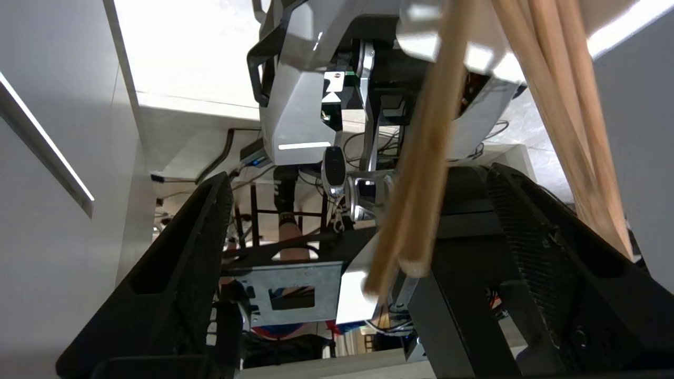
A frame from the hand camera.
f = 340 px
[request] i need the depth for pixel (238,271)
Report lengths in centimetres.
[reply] Its depth is about 35.6 centimetres.
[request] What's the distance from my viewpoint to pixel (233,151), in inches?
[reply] Approximately 49.8 inches.
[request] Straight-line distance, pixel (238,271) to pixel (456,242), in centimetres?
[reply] roughly 24.1 centimetres
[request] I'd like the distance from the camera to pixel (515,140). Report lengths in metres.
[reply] The depth is 1.408 metres.
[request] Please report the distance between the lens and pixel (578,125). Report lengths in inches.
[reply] It's 4.4 inches away.
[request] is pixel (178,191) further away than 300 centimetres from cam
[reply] No
